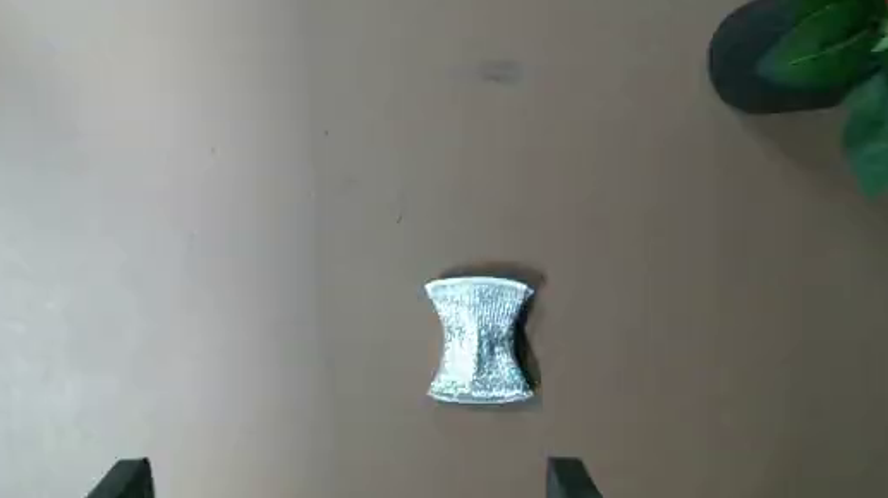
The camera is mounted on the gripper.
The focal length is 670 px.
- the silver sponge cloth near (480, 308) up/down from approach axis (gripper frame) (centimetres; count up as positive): -6
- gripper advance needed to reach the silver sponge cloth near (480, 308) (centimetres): 43
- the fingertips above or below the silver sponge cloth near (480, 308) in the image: below
